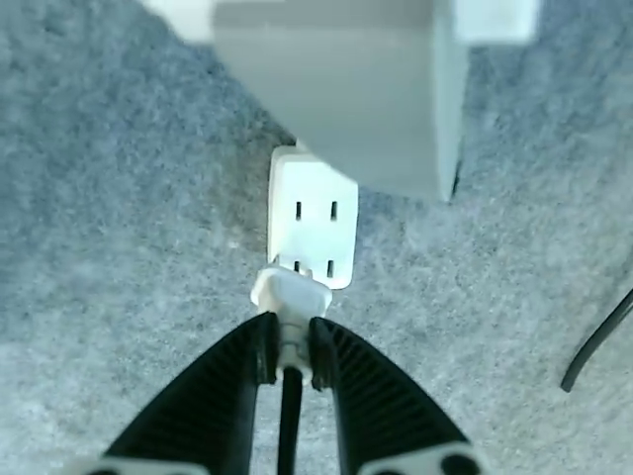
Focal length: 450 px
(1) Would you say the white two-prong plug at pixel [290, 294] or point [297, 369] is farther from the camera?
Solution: The white two-prong plug at pixel [290, 294]
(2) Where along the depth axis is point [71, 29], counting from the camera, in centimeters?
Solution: 14.1 centimeters
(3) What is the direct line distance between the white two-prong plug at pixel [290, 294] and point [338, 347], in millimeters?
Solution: 30 millimeters
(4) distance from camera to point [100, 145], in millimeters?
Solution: 158 millimeters
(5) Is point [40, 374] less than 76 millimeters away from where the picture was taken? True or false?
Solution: False
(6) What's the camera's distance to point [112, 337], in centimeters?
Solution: 19.2 centimeters
